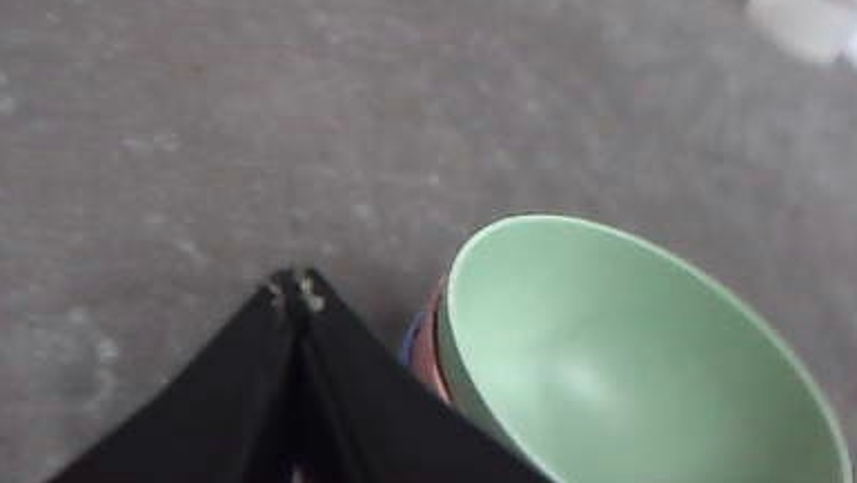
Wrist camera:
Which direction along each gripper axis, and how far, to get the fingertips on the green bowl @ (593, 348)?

Shift 127 mm right, 180 mm down and 254 mm forward.

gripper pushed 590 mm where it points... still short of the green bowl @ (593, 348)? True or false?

False.

